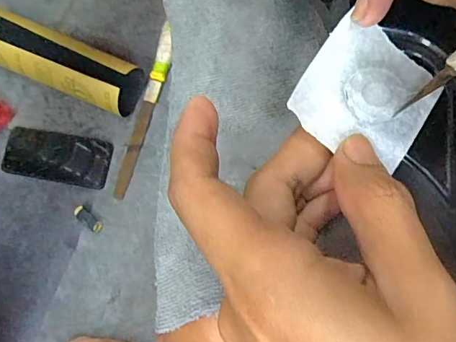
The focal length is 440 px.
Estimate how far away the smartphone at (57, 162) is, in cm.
70.1
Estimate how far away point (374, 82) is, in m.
0.166
